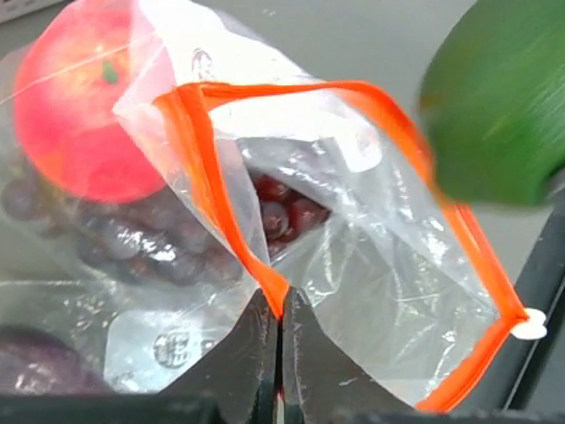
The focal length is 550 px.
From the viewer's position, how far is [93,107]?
203mm

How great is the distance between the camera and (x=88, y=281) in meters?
0.306

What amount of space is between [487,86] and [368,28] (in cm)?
25.9

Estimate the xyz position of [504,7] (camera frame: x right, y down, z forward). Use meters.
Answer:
(0.060, -0.055, 0.150)

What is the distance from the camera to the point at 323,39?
381 millimetres

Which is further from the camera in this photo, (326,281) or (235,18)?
(235,18)

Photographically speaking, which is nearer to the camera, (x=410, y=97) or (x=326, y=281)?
(x=326, y=281)

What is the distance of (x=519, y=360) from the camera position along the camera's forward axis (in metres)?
0.354

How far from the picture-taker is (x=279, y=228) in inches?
11.34

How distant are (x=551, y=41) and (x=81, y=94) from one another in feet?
0.514

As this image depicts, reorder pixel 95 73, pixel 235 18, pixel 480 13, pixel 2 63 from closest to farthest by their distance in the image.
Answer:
pixel 480 13, pixel 95 73, pixel 2 63, pixel 235 18

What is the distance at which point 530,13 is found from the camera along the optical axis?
0.144 m

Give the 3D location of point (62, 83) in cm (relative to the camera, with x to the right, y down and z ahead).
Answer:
(-8.3, -4.8, 20.6)

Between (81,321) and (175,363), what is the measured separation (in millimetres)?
57

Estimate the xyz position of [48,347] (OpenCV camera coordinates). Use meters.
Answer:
(-0.115, 0.067, 0.265)

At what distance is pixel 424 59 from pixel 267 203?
18.6cm

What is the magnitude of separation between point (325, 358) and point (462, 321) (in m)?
0.259

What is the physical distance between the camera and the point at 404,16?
1.313ft

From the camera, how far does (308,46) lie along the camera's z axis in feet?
1.237

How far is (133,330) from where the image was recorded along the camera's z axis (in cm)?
30.4

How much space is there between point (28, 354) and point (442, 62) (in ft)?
0.727

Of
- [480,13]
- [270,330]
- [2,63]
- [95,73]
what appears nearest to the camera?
[270,330]
